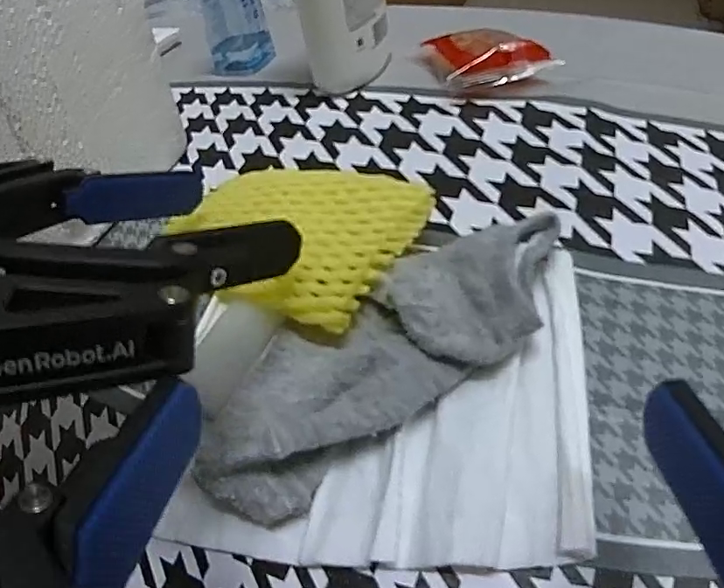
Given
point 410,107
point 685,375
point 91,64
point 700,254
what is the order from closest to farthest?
point 685,375 → point 700,254 → point 91,64 → point 410,107

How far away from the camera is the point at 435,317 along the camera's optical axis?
0.564 feet

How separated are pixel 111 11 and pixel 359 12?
151 millimetres

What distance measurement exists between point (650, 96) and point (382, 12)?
0.598ft

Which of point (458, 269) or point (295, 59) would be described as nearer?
point (458, 269)

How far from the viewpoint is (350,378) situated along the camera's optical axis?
0.565 feet

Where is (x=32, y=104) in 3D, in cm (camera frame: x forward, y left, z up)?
(20.5, 15.7, 8.2)

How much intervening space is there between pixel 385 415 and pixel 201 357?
0.255ft

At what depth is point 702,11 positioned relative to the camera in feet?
6.674

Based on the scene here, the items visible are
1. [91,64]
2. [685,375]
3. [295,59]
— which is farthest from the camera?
[295,59]

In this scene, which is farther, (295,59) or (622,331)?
(295,59)

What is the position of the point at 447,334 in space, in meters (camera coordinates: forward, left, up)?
(0.169, -0.027, -0.013)

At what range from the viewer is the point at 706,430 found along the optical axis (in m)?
0.081

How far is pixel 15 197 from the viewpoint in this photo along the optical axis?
154 mm

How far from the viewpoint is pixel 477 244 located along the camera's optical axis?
187 millimetres

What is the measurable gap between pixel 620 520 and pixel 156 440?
0.421 ft

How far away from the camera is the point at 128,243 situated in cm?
26.3

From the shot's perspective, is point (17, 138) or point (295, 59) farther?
point (295, 59)

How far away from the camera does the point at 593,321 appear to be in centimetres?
18.6

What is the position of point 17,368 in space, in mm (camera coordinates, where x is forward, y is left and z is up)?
(89, 68, -16)

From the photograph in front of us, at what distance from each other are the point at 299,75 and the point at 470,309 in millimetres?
260

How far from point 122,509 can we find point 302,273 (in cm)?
12.3

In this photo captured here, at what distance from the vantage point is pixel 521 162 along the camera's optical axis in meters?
0.254
